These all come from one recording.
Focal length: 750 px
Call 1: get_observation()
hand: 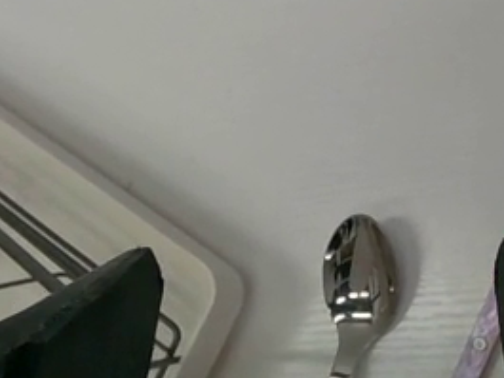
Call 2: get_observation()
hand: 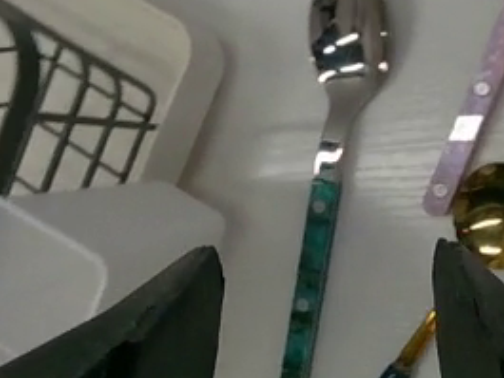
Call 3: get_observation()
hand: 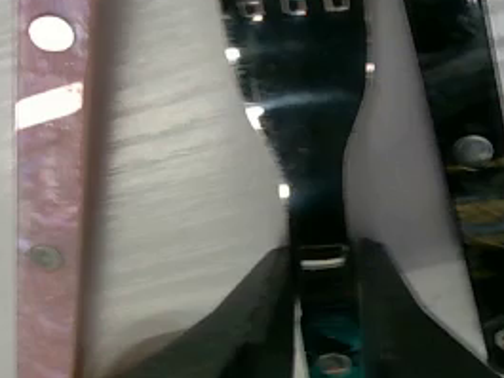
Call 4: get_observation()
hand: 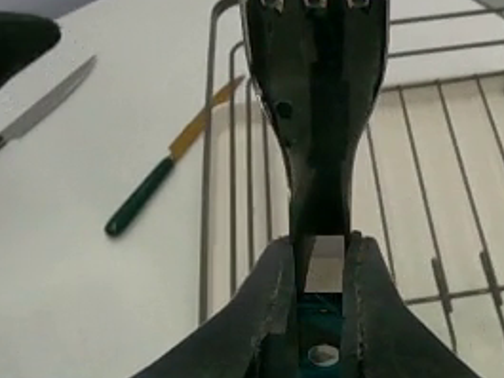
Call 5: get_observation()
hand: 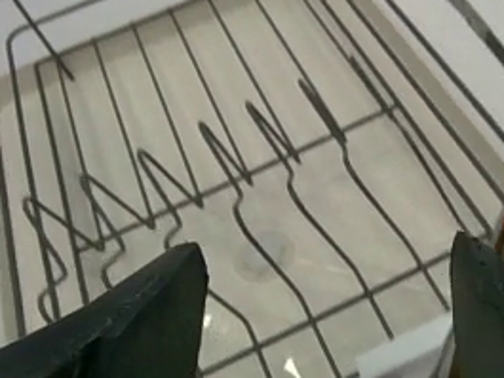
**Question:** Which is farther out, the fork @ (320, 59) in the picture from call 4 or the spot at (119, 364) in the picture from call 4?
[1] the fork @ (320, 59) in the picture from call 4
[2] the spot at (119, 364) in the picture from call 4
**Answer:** 2

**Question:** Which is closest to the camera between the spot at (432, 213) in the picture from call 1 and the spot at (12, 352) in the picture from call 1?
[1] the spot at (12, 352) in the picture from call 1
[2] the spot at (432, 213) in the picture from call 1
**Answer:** 1

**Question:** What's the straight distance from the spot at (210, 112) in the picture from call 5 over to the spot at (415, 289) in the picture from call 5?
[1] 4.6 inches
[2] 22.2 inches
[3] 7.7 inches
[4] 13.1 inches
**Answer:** 3

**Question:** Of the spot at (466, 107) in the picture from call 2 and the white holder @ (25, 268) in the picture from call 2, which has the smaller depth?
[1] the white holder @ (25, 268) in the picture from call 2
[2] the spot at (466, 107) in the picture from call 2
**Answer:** 1

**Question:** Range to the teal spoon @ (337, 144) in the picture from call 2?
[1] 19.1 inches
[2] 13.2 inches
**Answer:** 2

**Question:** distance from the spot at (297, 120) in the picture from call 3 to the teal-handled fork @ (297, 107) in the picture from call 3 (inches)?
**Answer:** 0.1 inches

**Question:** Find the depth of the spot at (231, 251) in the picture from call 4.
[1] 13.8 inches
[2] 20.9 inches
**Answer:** 2

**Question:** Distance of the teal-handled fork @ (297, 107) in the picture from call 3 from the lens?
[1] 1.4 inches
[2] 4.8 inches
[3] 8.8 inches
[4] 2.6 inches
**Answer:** 2

